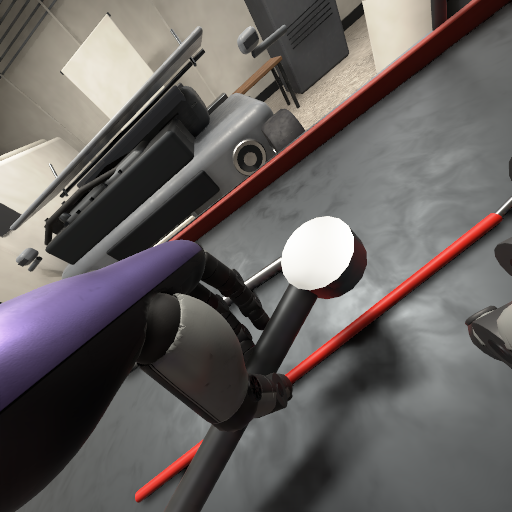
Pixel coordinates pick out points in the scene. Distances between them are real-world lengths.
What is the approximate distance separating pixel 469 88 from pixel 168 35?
5896 millimetres

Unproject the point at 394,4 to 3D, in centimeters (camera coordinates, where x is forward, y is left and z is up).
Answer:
(173.2, -110.2, 200.1)

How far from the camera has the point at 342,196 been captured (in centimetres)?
51.8

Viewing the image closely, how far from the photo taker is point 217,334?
130 mm

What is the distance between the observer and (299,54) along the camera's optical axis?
3.464 m

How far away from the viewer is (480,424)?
0.217m

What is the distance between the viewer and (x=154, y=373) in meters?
0.117

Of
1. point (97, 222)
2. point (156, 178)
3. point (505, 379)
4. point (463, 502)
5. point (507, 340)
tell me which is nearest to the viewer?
point (507, 340)

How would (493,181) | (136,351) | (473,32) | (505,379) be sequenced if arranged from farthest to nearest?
1. (473,32)
2. (493,181)
3. (505,379)
4. (136,351)

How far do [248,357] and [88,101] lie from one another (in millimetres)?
6573

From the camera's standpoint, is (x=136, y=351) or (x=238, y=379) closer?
(x=136, y=351)

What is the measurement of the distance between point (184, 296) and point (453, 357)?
316mm

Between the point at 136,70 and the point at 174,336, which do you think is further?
the point at 136,70

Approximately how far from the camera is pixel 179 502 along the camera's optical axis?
236 millimetres

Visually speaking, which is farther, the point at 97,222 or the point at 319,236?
the point at 97,222

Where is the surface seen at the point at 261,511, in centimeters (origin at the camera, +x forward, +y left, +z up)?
(27.5, -0.7, -32.2)

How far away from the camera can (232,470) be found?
1.048 ft

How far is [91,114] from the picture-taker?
4766mm

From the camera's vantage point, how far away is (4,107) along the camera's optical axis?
174.14 inches

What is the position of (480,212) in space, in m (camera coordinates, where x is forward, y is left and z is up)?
(0.327, -0.338, 0.065)

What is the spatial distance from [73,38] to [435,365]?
6564 mm

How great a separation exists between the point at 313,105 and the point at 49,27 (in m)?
4.974

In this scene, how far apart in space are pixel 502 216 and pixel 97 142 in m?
2.655
